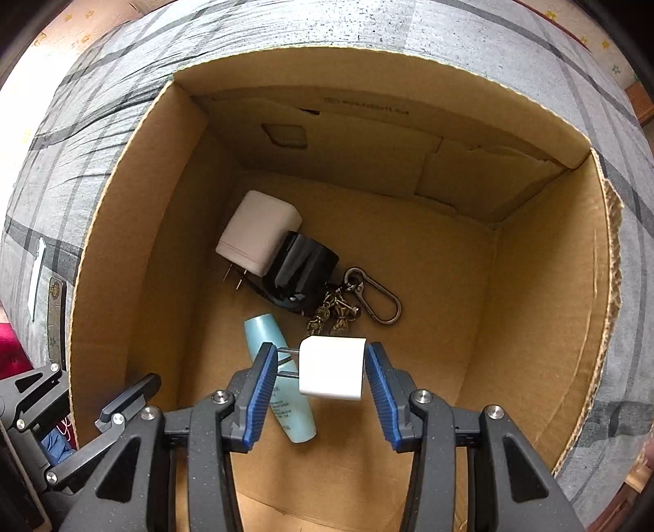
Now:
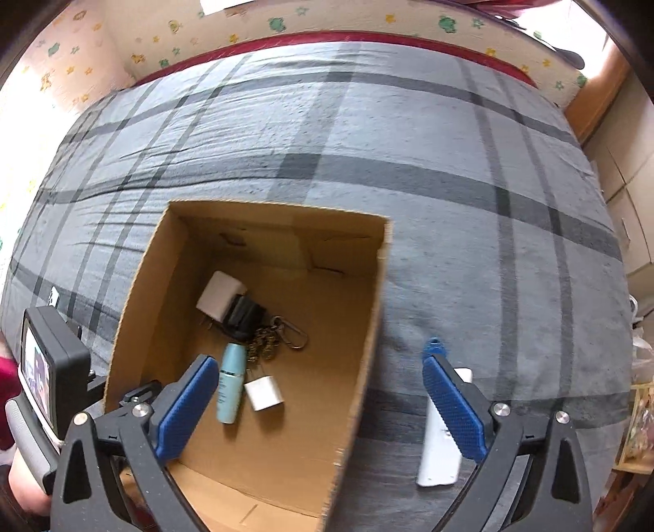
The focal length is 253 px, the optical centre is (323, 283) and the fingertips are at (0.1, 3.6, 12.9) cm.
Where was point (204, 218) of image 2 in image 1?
[237, 91]
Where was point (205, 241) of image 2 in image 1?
[233, 141]
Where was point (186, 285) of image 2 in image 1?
[196, 216]
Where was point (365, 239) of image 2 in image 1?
[542, 163]
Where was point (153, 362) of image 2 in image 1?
[144, 343]
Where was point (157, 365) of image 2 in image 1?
[150, 348]
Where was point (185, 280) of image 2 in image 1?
[194, 206]
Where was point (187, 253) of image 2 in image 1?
[200, 161]
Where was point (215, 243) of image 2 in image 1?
[251, 144]
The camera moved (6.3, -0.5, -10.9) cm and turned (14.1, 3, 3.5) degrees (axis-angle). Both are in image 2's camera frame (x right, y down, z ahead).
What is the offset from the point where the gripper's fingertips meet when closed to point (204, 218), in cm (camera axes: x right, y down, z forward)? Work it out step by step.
Match in image 1: (237, 91)
Lens distortion: too large to triangulate
Depth ≈ 22.4 cm
Right of the camera ≈ -11.7 cm
Down from the camera ≈ -6.4 cm
Offset = (right, down, depth) − fingertips = (-11.7, -6.4, 22.4) − (0.1, 3.6, 12.9) = (-11.8, -10.0, 9.5) cm
If I closed now, would that point be between the fingertips? no
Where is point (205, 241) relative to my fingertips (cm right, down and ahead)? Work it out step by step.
Match in image 1: (233, 141)
Lens distortion: too large to triangulate
Depth ≈ 27.6 cm
Right of the camera ≈ -14.0 cm
Down from the camera ≈ -5.0 cm
Offset = (right, down, depth) − fingertips = (-14.0, -5.0, 27.6) − (0.1, 3.6, 12.9) = (-14.1, -8.6, 14.7) cm
If I closed now, would that point be between the fingertips? no
